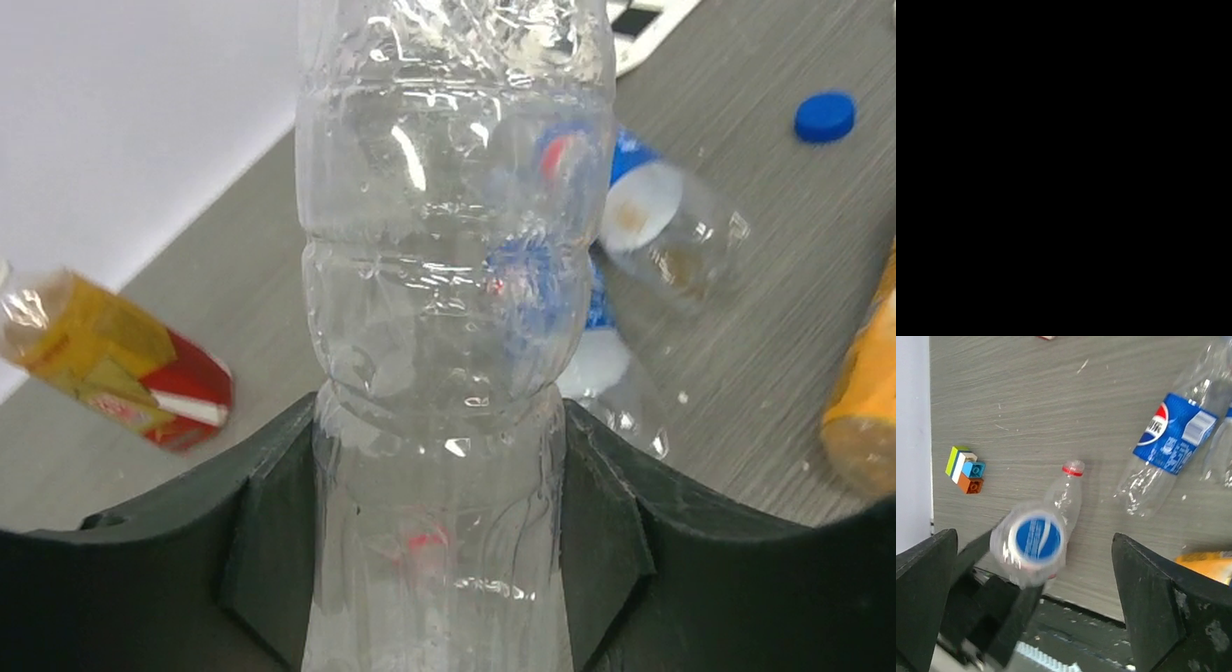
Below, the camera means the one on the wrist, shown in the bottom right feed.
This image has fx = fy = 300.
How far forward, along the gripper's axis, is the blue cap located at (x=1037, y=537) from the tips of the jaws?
36 millimeters.
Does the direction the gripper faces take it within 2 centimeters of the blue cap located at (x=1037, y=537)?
No.
